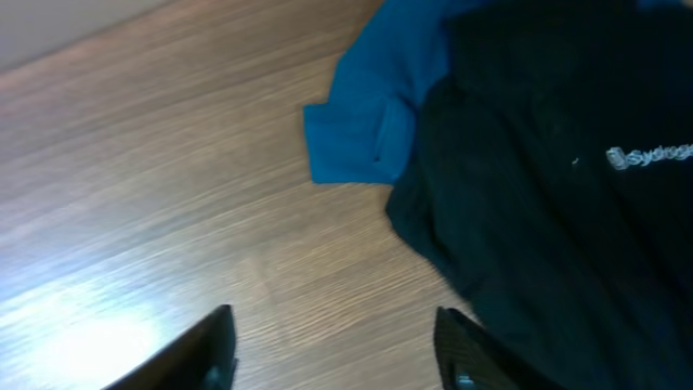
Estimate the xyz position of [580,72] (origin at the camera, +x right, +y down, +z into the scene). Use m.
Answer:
(0.224, -0.115, 0.328)

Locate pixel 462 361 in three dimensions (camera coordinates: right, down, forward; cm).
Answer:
(2.6, 3.7, 7.6)

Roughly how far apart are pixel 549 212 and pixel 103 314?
42.1cm

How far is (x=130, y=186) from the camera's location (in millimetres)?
344

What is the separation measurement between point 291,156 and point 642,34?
357 millimetres

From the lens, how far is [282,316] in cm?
32.3

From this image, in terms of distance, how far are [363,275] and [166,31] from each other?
32.8cm

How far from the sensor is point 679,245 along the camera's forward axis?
31.0 centimetres

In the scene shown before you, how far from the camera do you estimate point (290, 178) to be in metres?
0.345

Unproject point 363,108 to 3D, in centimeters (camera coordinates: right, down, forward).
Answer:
(2.0, -8.3, 34.5)

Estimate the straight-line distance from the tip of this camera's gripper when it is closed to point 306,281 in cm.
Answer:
24.1

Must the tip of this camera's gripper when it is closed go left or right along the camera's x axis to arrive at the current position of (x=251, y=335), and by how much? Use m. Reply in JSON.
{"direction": "left", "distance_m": 0.084}

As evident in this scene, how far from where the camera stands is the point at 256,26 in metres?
0.373

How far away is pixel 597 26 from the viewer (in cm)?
33.6

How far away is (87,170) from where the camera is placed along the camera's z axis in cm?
34.7

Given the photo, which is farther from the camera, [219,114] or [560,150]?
[219,114]

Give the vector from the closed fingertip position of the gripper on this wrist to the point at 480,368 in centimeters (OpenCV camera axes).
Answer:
(2.7, -0.1, -2.7)

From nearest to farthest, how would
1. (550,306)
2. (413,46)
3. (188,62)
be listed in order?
(550,306), (413,46), (188,62)

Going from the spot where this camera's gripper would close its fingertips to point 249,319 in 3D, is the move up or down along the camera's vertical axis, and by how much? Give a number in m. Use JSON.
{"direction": "down", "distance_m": 0.081}

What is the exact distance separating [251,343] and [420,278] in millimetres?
166

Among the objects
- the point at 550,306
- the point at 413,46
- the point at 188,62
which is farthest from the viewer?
the point at 188,62

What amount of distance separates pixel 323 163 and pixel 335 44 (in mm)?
131

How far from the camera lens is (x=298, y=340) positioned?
31.9 cm

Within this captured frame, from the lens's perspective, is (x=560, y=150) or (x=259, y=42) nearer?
(x=560, y=150)

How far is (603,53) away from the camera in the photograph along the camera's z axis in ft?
1.083

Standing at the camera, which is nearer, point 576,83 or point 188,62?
point 576,83

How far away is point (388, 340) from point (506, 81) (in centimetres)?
26.4
